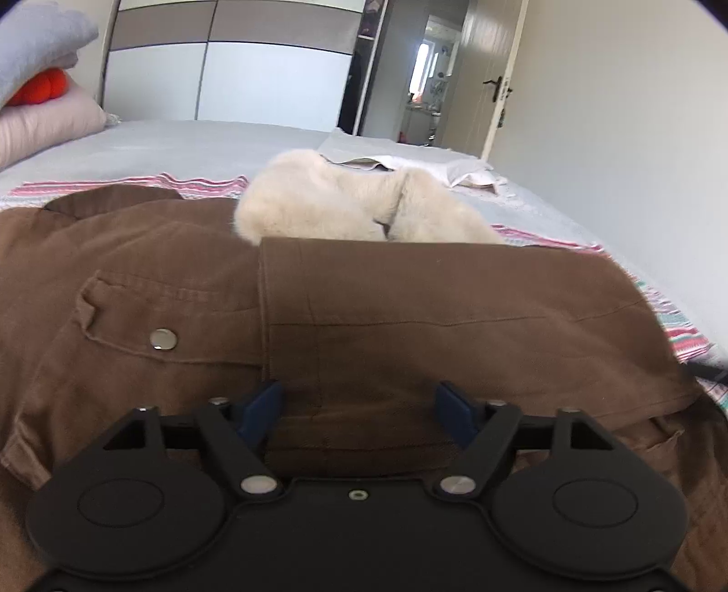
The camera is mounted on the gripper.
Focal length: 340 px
In three-dimensional space, how far apart are pixel <551, 129> and pixel <471, 35> in mm?
Answer: 1242 mm
For this image, determine the depth of pixel <628, 427>. I need it in mm.
Answer: 152 mm
which one is more distant pixel <471, 35> or pixel <599, 444>
Answer: pixel <471, 35>
Based on this photo, what's the distance between pixel <628, 427> and pixel <321, 350> in mm?
Answer: 194 mm
I want the one farther from the camera, pixel <618, 243> or pixel <551, 129>.
Answer: pixel <551, 129>
whats closer to the camera pixel <376, 458> or pixel <321, 350>
Answer: pixel <376, 458>
Measure the straight-line distance from pixel <599, 444> to pixel <376, 458>. I need it in mm.
Answer: 87 mm
